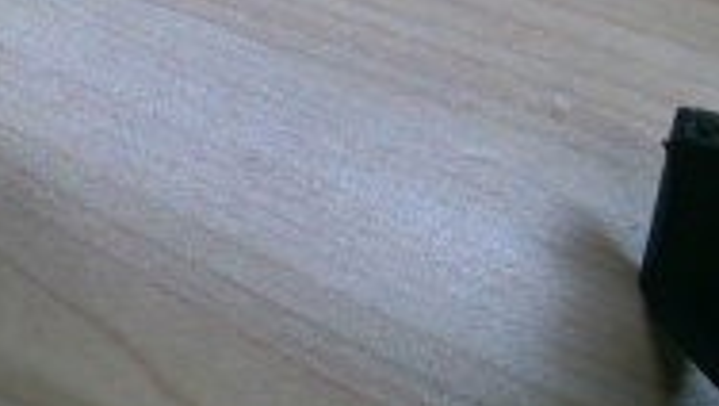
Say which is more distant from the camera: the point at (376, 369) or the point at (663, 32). point at (663, 32)
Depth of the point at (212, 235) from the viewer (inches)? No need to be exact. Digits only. 4
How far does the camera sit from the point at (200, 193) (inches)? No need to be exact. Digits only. 4
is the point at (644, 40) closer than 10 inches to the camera Yes
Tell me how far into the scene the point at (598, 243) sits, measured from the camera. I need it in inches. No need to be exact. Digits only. 4
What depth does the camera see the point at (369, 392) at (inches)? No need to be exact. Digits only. 4
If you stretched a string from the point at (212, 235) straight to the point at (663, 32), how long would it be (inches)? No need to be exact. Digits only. 3
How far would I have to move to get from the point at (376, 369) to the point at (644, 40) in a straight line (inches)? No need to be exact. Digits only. 2
